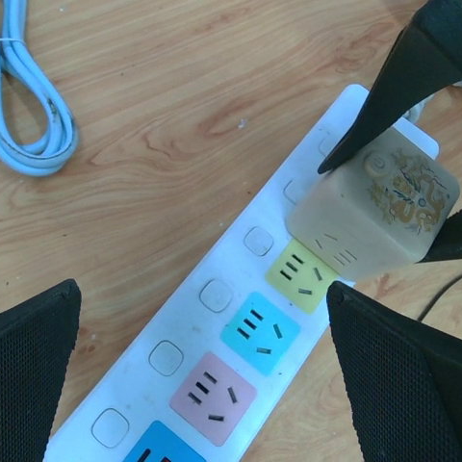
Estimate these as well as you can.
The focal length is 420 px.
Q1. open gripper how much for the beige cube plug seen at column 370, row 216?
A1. roughly 5.6 cm

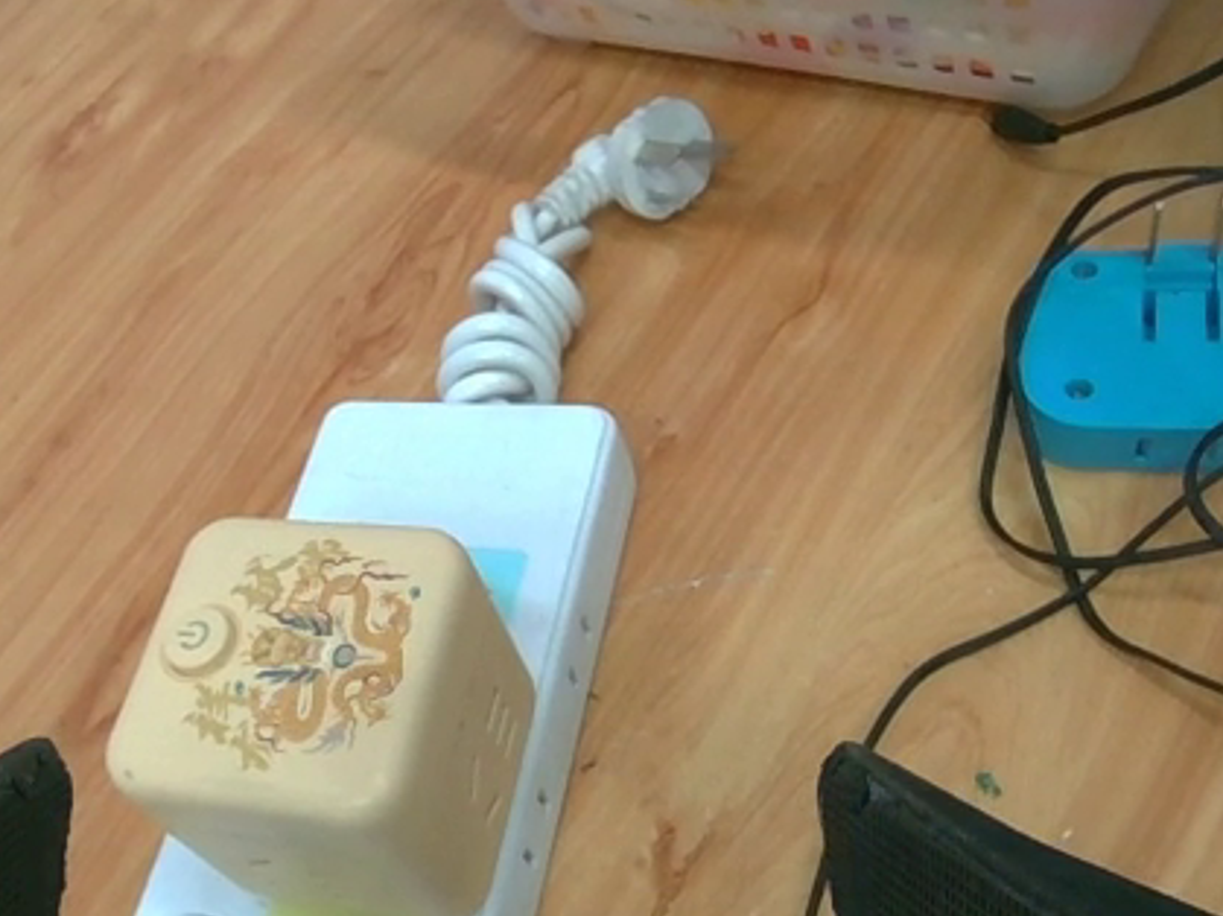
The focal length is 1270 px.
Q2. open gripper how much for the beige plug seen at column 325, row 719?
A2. roughly 7.3 cm

